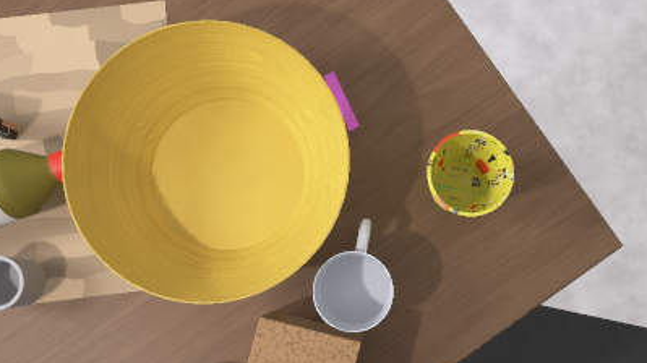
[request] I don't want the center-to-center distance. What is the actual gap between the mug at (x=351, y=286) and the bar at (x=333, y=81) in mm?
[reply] About 96 mm.
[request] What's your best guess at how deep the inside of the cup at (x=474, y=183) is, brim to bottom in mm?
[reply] About 79 mm.
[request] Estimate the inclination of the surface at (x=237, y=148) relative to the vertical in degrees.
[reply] About 90°.
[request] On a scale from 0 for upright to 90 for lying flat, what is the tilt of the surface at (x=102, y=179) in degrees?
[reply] About 32°.
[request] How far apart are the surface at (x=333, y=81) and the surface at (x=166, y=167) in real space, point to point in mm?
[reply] About 187 mm.
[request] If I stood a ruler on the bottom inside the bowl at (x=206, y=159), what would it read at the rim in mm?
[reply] About 77 mm.
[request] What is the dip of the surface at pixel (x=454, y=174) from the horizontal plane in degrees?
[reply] About 1°.
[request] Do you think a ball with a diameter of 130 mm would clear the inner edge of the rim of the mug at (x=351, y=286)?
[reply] No.
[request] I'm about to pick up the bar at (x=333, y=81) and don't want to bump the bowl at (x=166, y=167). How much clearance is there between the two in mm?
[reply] About 40 mm.
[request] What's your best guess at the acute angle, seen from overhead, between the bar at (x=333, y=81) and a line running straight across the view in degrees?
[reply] About 65°.
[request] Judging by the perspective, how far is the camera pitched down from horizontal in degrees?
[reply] About 80°.
